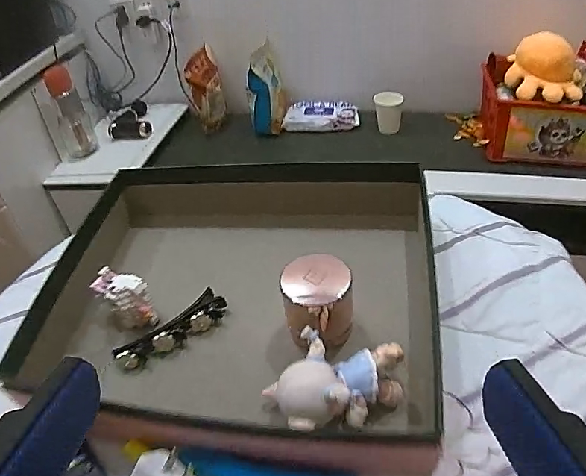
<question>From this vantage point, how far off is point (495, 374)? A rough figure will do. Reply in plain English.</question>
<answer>The camera sees point (495, 374) at a depth of 10 centimetres.</answer>
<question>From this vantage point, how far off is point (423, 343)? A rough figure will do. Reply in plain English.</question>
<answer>The camera sees point (423, 343) at a depth of 30 centimetres.</answer>
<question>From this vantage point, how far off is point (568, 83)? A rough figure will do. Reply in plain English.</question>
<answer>The camera sees point (568, 83) at a depth of 86 centimetres.</answer>
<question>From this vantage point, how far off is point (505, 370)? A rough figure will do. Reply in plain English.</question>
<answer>The camera sees point (505, 370) at a depth of 10 centimetres.</answer>
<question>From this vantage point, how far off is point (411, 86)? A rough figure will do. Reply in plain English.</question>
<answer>The camera sees point (411, 86) at a depth of 116 centimetres.</answer>
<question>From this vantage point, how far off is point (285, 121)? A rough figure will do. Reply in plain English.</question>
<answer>The camera sees point (285, 121) at a depth of 118 centimetres.</answer>
